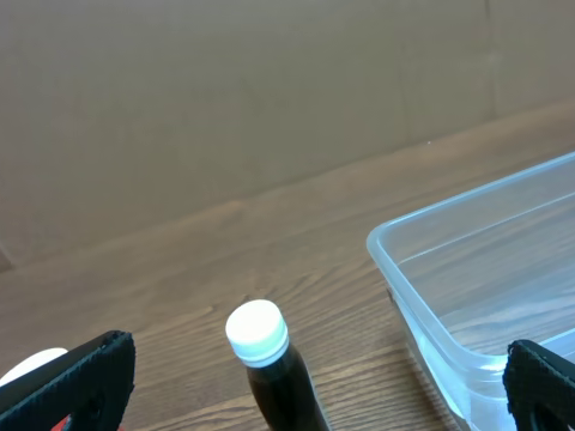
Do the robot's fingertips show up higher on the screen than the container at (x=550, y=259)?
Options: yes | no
no
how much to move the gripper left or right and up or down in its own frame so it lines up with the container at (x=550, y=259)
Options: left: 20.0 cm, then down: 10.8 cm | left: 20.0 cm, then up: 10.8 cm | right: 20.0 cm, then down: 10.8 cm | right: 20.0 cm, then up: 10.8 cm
right: 20.0 cm, then down: 10.8 cm
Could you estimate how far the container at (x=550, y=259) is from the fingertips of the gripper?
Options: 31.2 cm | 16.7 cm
31.2 cm
